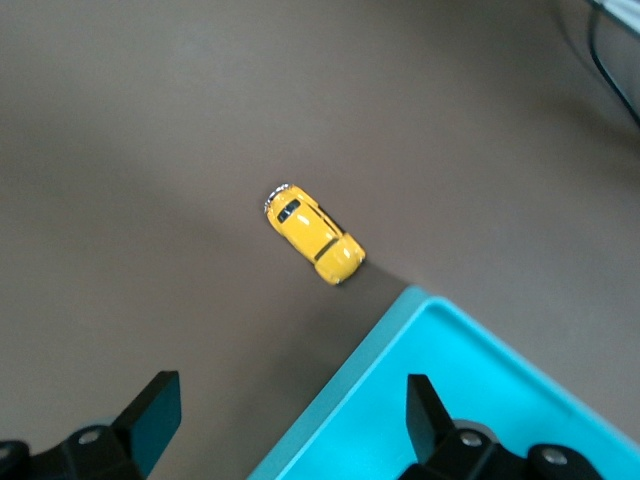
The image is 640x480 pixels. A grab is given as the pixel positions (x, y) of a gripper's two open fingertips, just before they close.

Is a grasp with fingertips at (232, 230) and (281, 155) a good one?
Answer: No

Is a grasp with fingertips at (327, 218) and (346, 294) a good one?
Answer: No

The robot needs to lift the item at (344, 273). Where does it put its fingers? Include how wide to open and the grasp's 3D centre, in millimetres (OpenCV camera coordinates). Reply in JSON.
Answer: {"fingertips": [[289, 256], [338, 209]], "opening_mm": 67, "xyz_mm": [-8, -9, 384]}

